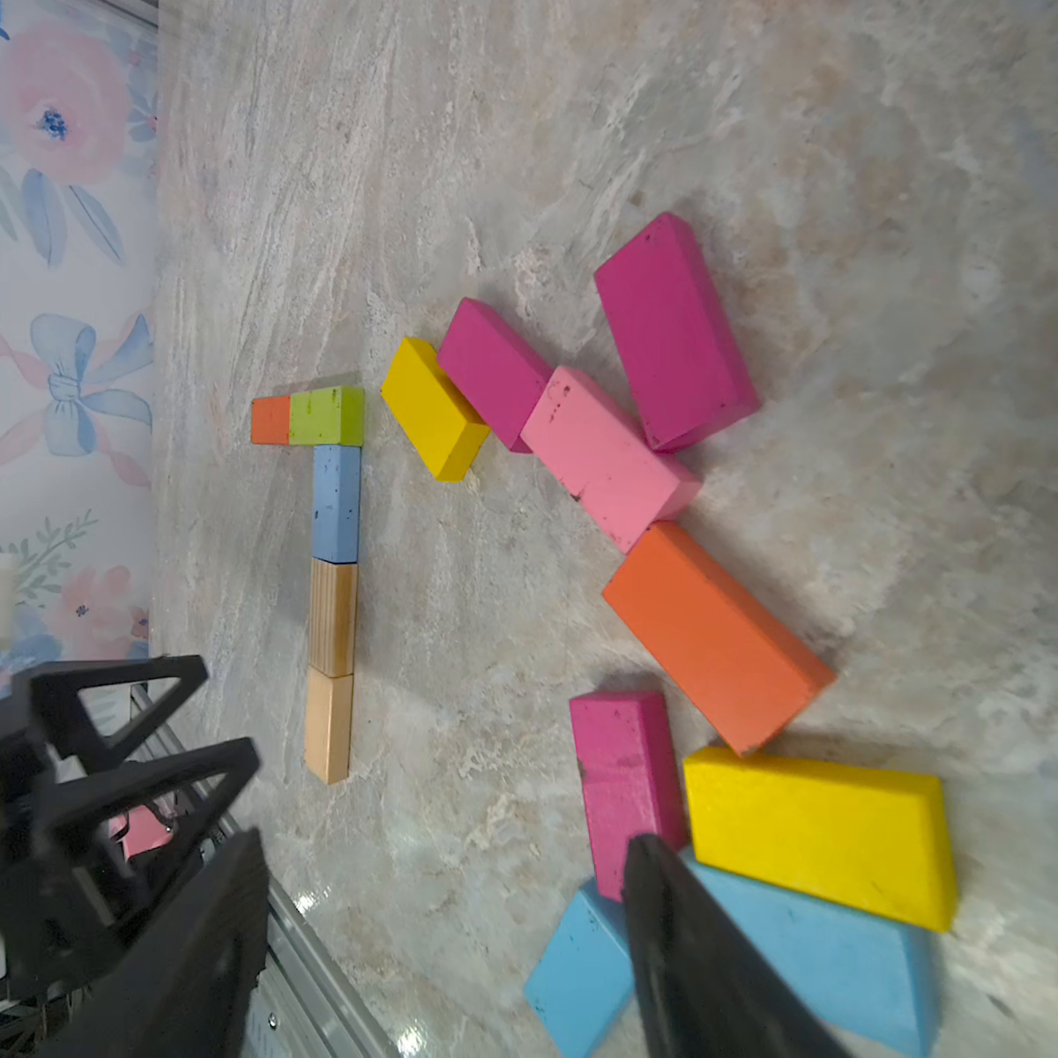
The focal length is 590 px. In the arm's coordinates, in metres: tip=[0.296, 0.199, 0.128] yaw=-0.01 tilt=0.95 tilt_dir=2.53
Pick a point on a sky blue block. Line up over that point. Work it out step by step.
Sky blue block: pixel (582, 979)
Where the gripper would land: (738, 735)
Error right in the image ≈ -0.054 m
Error up in the image ≈ -0.092 m
Image right, in the arm's axes = (cos(yaw), sin(yaw)) = (cos(-0.01), sin(-0.01)) = (1.000, -0.010)
Image up, in the arm's axes = (-sin(yaw), cos(yaw)) = (0.010, 1.000)
Move = error right × image right + error up × image up = -0.054 × (1.000, -0.010) + (-0.092) × (0.010, 1.000) = (-0.055, -0.091) m
Goal = tip + move = (0.296, 0.199) + (-0.055, -0.091) = (0.241, 0.108) m
Length of the move = √((-0.055)² + (-0.091)²) = 0.106 m
Lined up to begin with (within 0.02 m)? 0.106 ≥ 0.02, so no
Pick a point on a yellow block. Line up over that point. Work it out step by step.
Yellow block: pixel (835, 831)
Where the gripper would land: (738, 735)
Error right in the image ≈ 0.023 m
Error up in the image ≈ -0.017 m
Image right, in the arm's axes = (cos(yaw), sin(yaw)) = (cos(-0.01), sin(-0.01)) = (1.000, -0.010)
Image up, in the arm's axes = (-sin(yaw), cos(yaw)) = (0.010, 1.000)
Move = error right × image right + error up × image up = 0.023 × (1.000, -0.010) + (-0.017) × (0.010, 1.000) = (0.023, -0.017) m
Goal = tip + move = (0.296, 0.199) + (0.023, -0.017) = (0.319, 0.182) m
Length of the move = √(0.023² + (-0.017)²) = 0.029 m
Lined up to begin with (within 0.02 m)? 0.029 ≥ 0.02, so no
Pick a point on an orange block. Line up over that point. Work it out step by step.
Orange block: pixel (734, 659)
Where the gripper would land: (738, 735)
Error right in the image ≈ 0.000 m
Error up in the image ≈ 0.019 m
Image right, in the arm's axes = (cos(yaw), sin(yaw)) = (cos(-0.01), sin(-0.01)) = (1.000, -0.010)
Image up, in the arm's axes = (-sin(yaw), cos(yaw)) = (0.010, 1.000)
Move = error right × image right + error up × image up = 0.000 × (1.000, -0.010) + 0.019 × (0.010, 1.000) = (0.000, 0.019) m
Goal = tip + move = (0.296, 0.199) + (0.000, 0.019) = (0.296, 0.218) m
Length of the move = √(0.000² + 0.019²) = 0.019 m
Lined up to begin with (within 0.02 m)? 0.019 < 0.02, so yes
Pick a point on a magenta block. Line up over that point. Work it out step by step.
Magenta block: pixel (694, 394)
Where the gripper would land: (738, 735)
Error right in the image ≈ -0.011 m
Error up in the image ≈ 0.089 m
Image right, in the arm's axes = (cos(yaw), sin(yaw)) = (cos(-0.01), sin(-0.01)) = (1.000, -0.010)
Image up, in the arm's axes = (-sin(yaw), cos(yaw)) = (0.010, 1.000)
Move = error right × image right + error up × image up = -0.011 × (1.000, -0.010) + 0.089 × (0.010, 1.000) = (-0.010, 0.089) m
Goal = tip + move = (0.296, 0.199) + (-0.010, 0.089) = (0.286, 0.288) m
Length of the move = √((-0.010)² + 0.089²) = 0.090 m
Lined up to begin with (within 0.02 m)? 0.090 ≥ 0.02, so no
